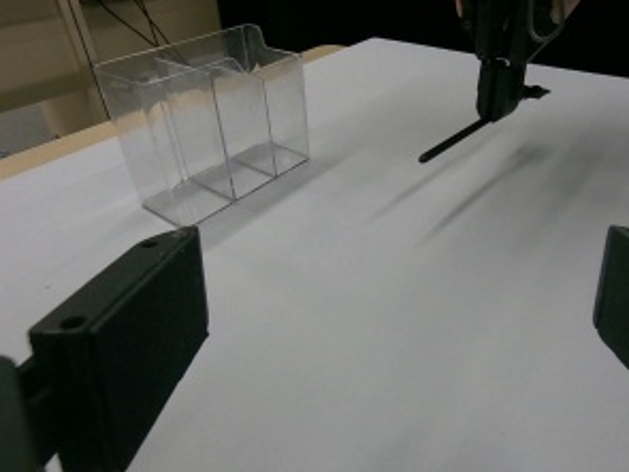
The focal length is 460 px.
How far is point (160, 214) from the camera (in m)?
0.317
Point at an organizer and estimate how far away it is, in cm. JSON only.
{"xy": [203, 95], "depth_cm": 28.1}
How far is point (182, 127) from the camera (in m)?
0.278
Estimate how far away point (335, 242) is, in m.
0.296
